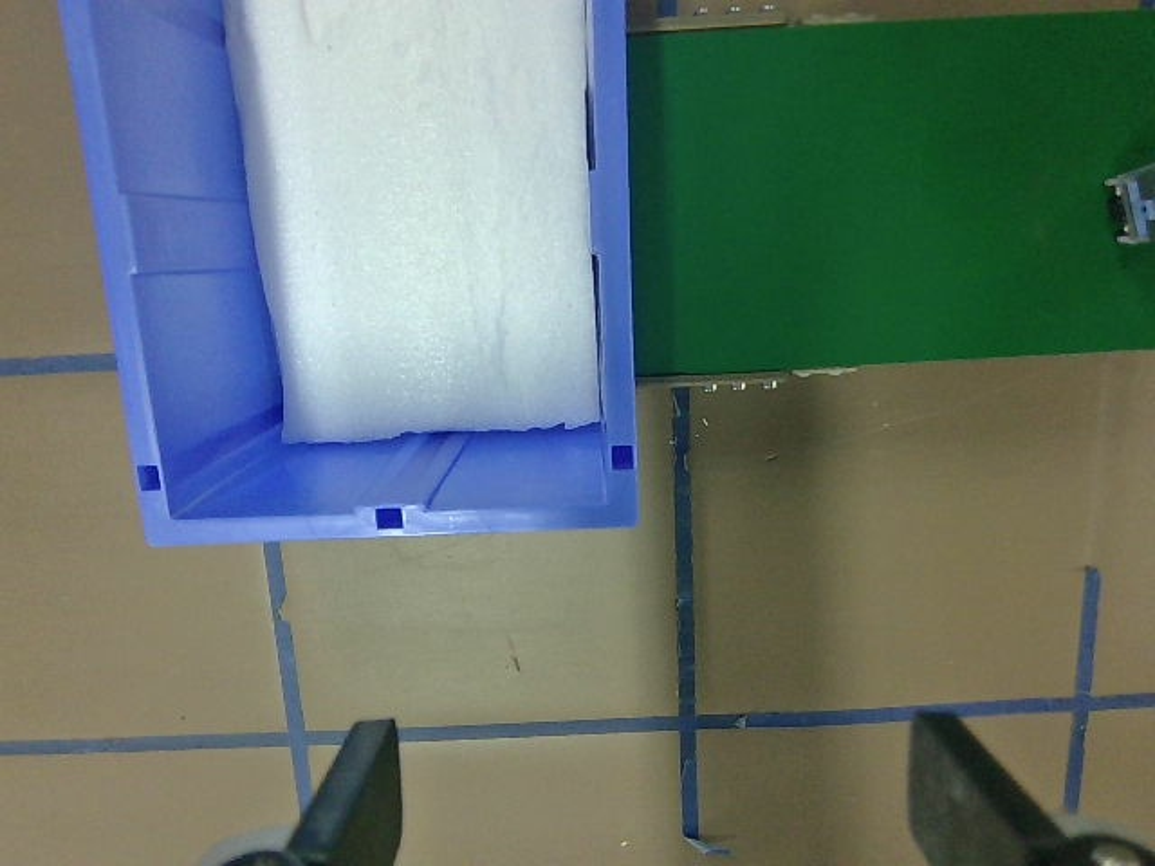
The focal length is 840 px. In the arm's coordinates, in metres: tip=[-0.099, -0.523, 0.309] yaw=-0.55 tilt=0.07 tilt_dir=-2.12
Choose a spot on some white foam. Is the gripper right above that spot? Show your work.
White foam: at (415, 127)
Where the gripper would land: (616, 499)
Gap right in the image ~ -0.092 m
Gap up in the image ~ 0.161 m
Image right, in the arm's axes = (cos(yaw), sin(yaw)) = (cos(-0.55), sin(-0.55)) = (0.853, -0.523)
Image up, in the arm's axes = (-sin(yaw), cos(yaw)) = (0.523, 0.853)
Move = gap right * image right + gap up * image up = -0.092 * (0.853, -0.523) + 0.161 * (0.523, 0.853) = (0.006, 0.185) m
New position = tip + move = (-0.099, -0.523) + (0.006, 0.185) = (-0.093, -0.338) m
Length of the move = sqrt(0.006**2 + 0.185**2) = 0.185 m
Lined up (within 0.02 m)? 0.185 >= 0.02, so no
